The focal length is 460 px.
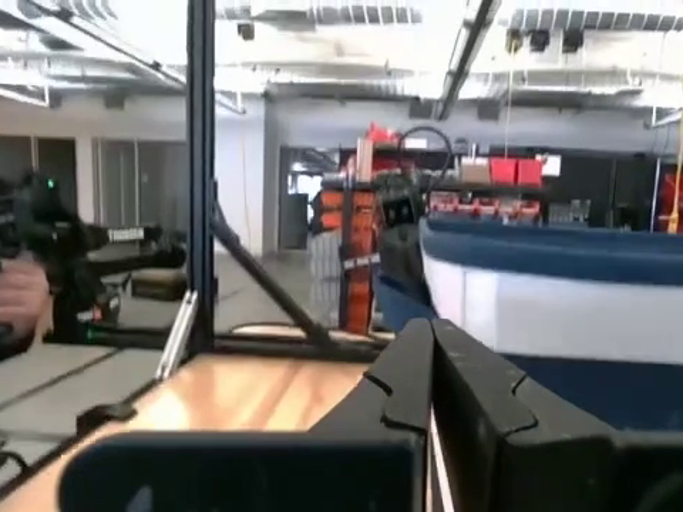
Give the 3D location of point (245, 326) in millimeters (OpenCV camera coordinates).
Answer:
(-183, 136, 913)

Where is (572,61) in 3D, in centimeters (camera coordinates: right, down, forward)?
(178.3, -149.9, 340.6)

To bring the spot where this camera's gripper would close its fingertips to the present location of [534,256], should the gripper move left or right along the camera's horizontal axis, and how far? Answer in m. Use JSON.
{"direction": "right", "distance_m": 0.046}

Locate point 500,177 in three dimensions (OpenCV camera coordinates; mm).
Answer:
(748, -372, 2118)

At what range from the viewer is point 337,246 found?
9.089ft

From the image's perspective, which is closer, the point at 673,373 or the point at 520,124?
the point at 673,373

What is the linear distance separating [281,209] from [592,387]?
4391 mm

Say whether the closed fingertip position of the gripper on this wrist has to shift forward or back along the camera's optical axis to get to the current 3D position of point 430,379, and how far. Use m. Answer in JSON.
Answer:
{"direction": "back", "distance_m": 0.034}

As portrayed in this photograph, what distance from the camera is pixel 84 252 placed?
32.56 inches

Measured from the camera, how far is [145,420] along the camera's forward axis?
577mm

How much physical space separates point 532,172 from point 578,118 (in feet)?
6.927

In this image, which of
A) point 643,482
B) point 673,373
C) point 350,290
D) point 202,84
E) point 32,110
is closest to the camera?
point 643,482

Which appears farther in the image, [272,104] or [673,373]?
[272,104]

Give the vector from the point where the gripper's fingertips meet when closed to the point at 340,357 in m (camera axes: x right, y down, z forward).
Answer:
(-0.020, 0.151, 0.670)

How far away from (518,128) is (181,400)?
149.74 inches

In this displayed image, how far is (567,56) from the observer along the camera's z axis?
3407mm

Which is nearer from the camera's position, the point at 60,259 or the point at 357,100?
the point at 60,259

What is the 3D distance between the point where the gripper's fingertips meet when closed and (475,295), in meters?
0.062

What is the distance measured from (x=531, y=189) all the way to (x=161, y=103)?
3763mm

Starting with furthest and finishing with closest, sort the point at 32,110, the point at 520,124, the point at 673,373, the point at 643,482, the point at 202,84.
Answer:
the point at 32,110
the point at 520,124
the point at 202,84
the point at 673,373
the point at 643,482

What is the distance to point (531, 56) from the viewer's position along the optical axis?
3463 millimetres

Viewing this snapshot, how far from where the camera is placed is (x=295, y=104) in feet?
14.509

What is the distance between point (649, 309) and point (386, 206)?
18.96 inches

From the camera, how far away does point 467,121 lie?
3876 millimetres

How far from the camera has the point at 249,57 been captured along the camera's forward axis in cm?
405.7

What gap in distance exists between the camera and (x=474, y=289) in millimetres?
162
